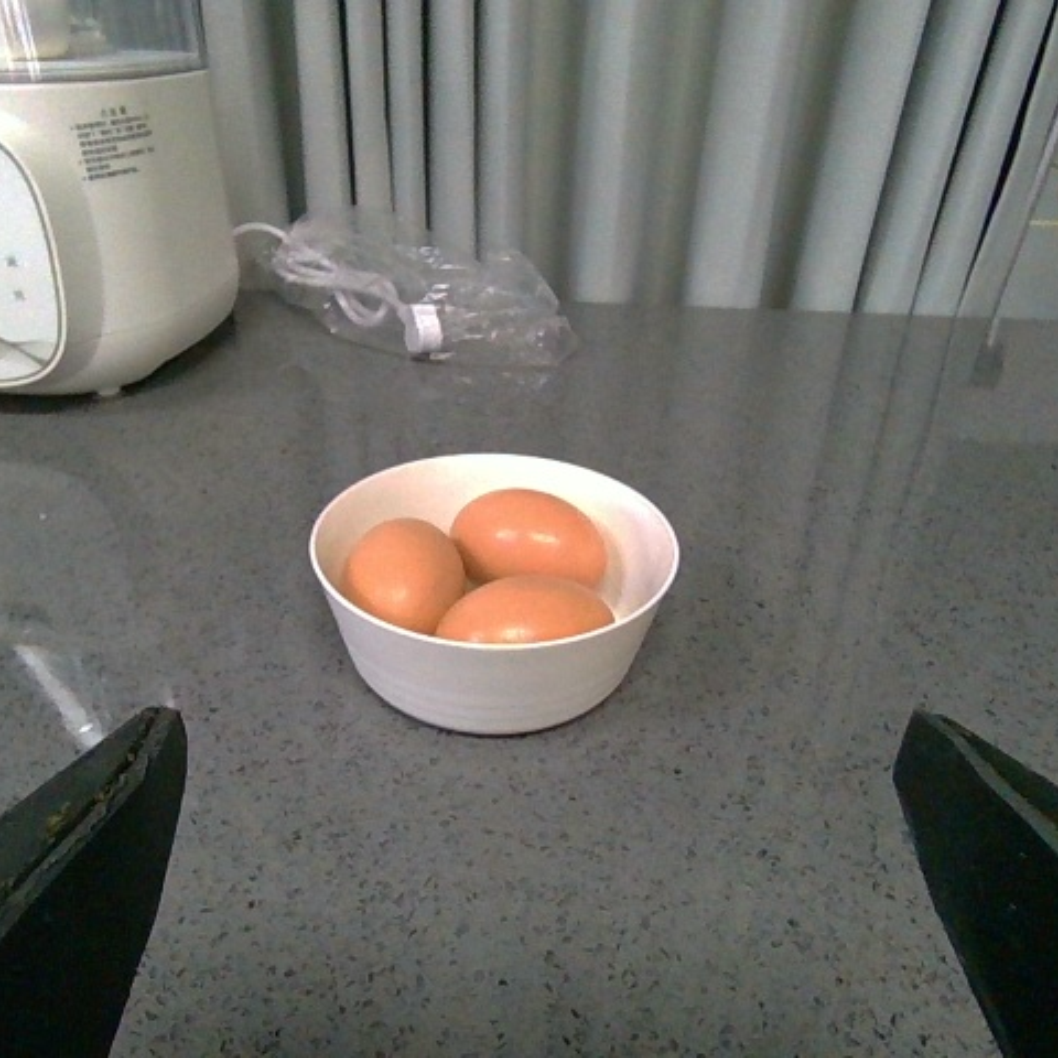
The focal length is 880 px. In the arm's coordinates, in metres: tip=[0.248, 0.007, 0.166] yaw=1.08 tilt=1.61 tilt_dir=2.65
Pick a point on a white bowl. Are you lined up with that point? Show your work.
White bowl: pixel (481, 688)
Spot straight below the gripper: below the picture
Error right in the picture ≈ -0.004 m
Error up in the picture ≈ 0.122 m
Picture right, in the arm's axes = (cos(yaw), sin(yaw)) = (cos(1.08), sin(1.08)) = (0.471, 0.882)
Picture up, in the arm's axes = (-sin(yaw), cos(yaw)) = (-0.882, 0.471)
Move = error right × picture right + error up × picture up = -0.004 × (0.471, 0.882) + 0.122 × (-0.882, 0.471) = (-0.109, 0.054) m
Goal = tip + move = (0.248, 0.007) + (-0.109, 0.054) = (0.139, 0.061) m
Distance to move = √((-0.109)² + 0.054²) = 0.122 m
Lined up (within 0.02 m)? 0.122 ≥ 0.02, so no
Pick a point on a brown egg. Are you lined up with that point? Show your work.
Brown egg: pixel (534, 607)
Spot straight below the gripper: below the picture
Error right in the picture ≈ 0.013 m
Error up in the picture ≈ 0.139 m
Picture right, in the arm's axes = (cos(yaw), sin(yaw)) = (cos(1.08), sin(1.08)) = (0.471, 0.882)
Picture up, in the arm's axes = (-sin(yaw), cos(yaw)) = (-0.882, 0.471)
Move = error right × picture right + error up × picture up = 0.013 × (0.471, 0.882) + 0.139 × (-0.882, 0.471) = (-0.116, 0.077) m
Goal = tip + move = (0.248, 0.007) + (-0.116, 0.077) = (0.132, 0.084) m
Distance to move = √((-0.116)² + 0.077²) = 0.139 m
Lined up (within 0.02 m)? 0.139 ≥ 0.02, so no
